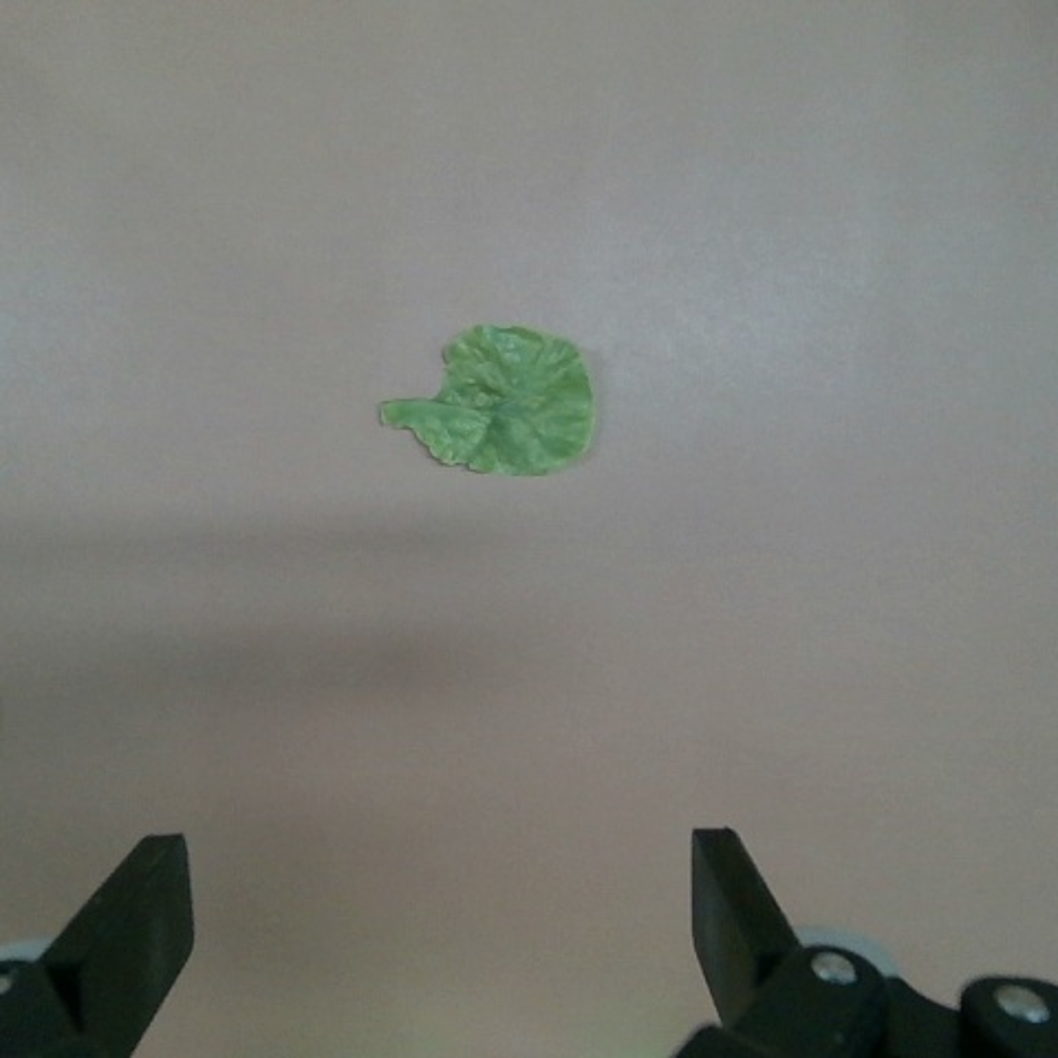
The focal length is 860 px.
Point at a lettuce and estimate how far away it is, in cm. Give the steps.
Location: (508, 406)
Opposite edges: (482, 473), (494, 326)
Apparent span = sqrt((494 - 482)^2 + (473 - 326)^2) = 147 px
Real span: about 10.1 cm
Depth = focal length * real span / apparent span = 860 * 10.1 / 147 = 59.1 cm
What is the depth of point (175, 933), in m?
0.143
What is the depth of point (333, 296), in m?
0.588
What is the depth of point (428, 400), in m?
0.594
